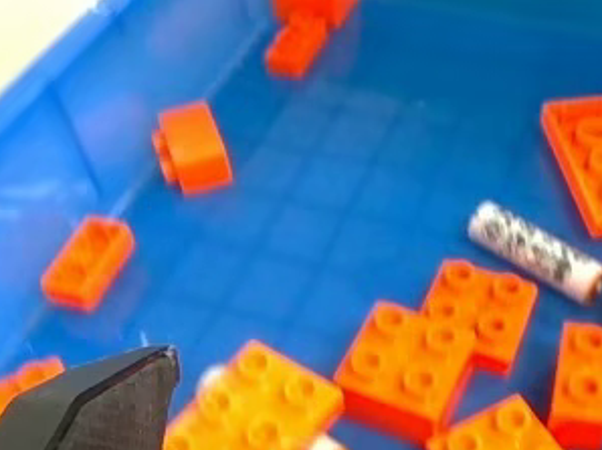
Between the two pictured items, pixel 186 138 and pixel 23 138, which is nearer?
pixel 23 138

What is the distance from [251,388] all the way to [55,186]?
9.7cm

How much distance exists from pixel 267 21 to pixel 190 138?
0.304 feet

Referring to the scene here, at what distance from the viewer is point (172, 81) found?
303 millimetres

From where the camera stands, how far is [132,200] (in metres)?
0.28

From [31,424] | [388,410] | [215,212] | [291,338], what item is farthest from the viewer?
[215,212]

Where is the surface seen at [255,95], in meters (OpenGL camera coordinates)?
(-0.017, 0.050, -0.322)

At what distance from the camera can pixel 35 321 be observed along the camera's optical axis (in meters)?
0.25

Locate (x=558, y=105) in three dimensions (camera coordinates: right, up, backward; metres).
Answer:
(0.092, 0.042, -0.282)

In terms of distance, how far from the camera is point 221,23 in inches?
12.94

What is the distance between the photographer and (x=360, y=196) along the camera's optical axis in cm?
27.9

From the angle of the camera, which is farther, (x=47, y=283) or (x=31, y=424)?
(x=47, y=283)

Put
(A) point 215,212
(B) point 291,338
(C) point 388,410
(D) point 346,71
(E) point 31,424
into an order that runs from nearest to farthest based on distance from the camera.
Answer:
(E) point 31,424 → (C) point 388,410 → (B) point 291,338 → (A) point 215,212 → (D) point 346,71

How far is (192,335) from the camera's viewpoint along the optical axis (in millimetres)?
243

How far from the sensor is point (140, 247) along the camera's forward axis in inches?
10.62

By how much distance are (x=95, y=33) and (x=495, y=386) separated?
0.542 ft

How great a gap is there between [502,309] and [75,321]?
12.9 centimetres

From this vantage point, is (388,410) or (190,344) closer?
(388,410)

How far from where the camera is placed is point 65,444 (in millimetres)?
70

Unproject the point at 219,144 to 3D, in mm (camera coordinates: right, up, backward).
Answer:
(-27, 27, -281)

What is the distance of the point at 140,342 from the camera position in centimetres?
24.3

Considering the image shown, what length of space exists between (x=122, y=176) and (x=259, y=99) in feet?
0.22
